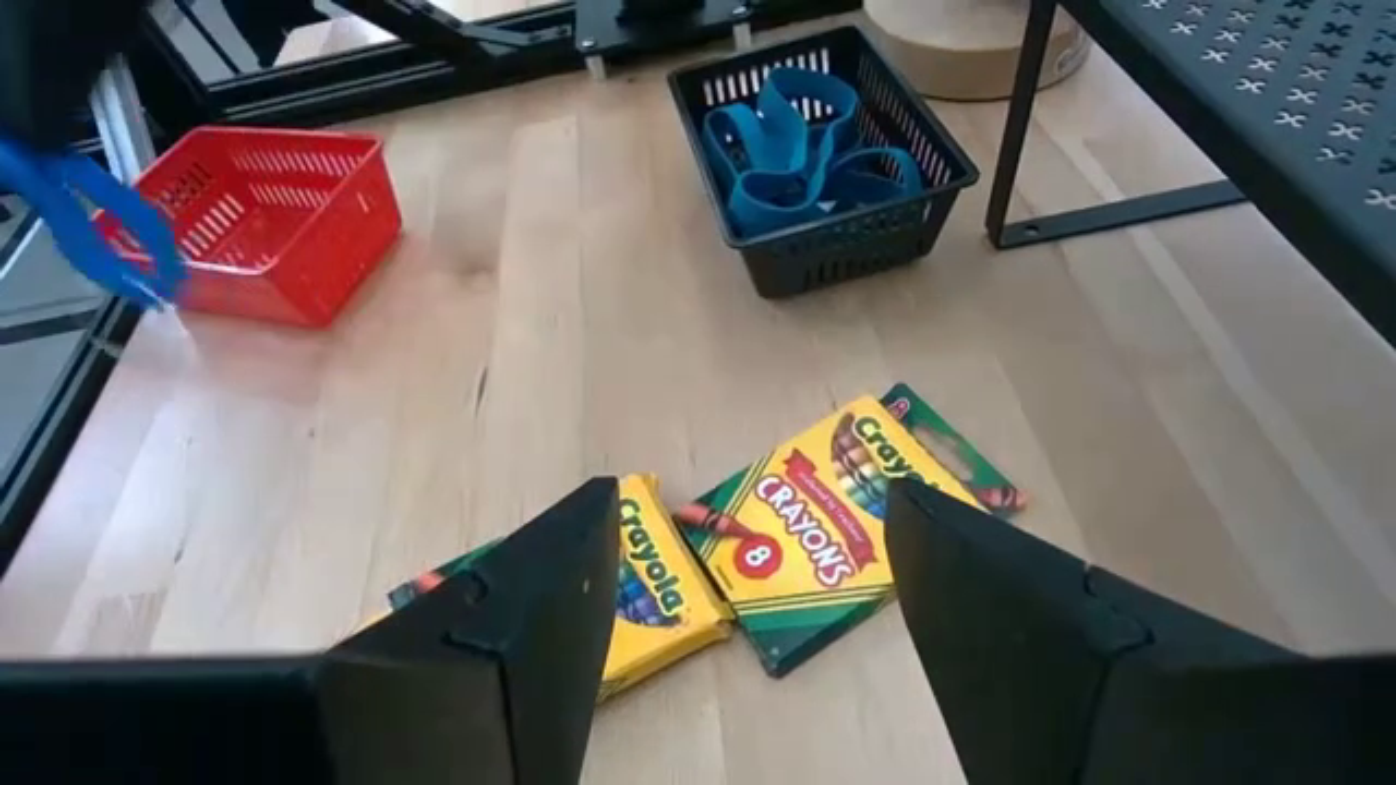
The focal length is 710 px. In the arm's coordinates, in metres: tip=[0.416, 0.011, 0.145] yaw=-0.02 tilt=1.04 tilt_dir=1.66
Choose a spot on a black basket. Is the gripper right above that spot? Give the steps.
Black basket: pixel (819, 158)
Going straight down, the gripper lands at: (815, 741)
Offset right in the picture ≈ 0.031 m
Offset up in the picture ≈ 0.261 m
Picture right, in the arm's axes = (cos(yaw), sin(yaw)) = (cos(-0.02), sin(-0.02)) = (1.000, -0.020)
Picture up, in the arm's axes = (-sin(yaw), cos(yaw)) = (0.020, 1.000)
Move = offset right × picture right + offset up × picture up = 0.031 × (1.000, -0.020) + 0.261 × (0.020, 1.000) = (0.036, 0.260) m
New position = tip + move = (0.416, 0.011) + (0.036, 0.260) = (0.452, 0.271) m
Distance to move = √(0.036² + 0.260²) = 0.262 m
Lined up (within 0.02 m)? 0.262 ≥ 0.02, so no
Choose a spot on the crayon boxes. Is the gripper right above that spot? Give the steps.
Crayon boxes: pixel (753, 548)
Going straight down, the gripper lands at: (815, 741)
Offset right in the picture ≈ -0.015 m
Offset up in the picture ≈ 0.065 m
Picture right, in the arm's axes = (cos(yaw), sin(yaw)) = (cos(-0.02), sin(-0.02)) = (1.000, -0.020)
Picture up, in the arm's axes = (-sin(yaw), cos(yaw)) = (0.020, 1.000)
Move = offset right × picture right + offset up × picture up = -0.015 × (1.000, -0.020) + 0.065 × (0.020, 1.000) = (-0.014, 0.065) m
New position = tip + move = (0.416, 0.011) + (-0.014, 0.065) = (0.402, 0.076) m
Distance to move = √((-0.014)² + 0.065²) = 0.066 m
Lined up (within 0.02 m)? 0.066 ≥ 0.02, so no
